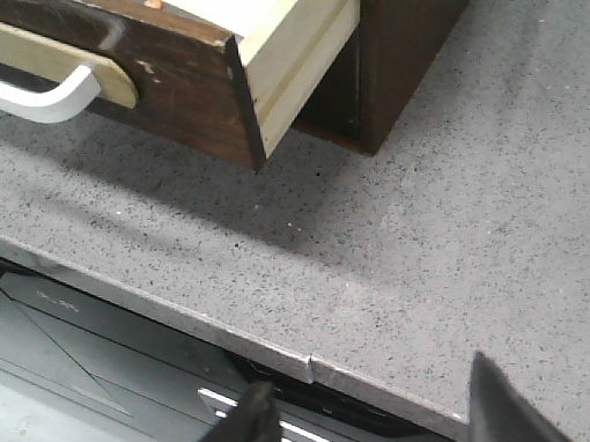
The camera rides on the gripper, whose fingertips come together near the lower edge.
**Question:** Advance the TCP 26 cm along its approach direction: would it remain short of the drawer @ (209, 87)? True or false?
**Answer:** False.

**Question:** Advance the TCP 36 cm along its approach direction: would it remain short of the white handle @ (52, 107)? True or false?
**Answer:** False.

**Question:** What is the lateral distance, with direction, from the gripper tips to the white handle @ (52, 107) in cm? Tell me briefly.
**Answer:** 15.1 cm left, more or less.

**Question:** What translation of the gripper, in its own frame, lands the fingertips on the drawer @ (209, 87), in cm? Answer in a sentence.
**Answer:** You'd move 7.3 cm left, 5.5 cm up and 16.4 cm forward.

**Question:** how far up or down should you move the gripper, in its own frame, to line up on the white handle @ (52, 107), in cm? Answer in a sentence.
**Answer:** Shift 4.5 cm up.

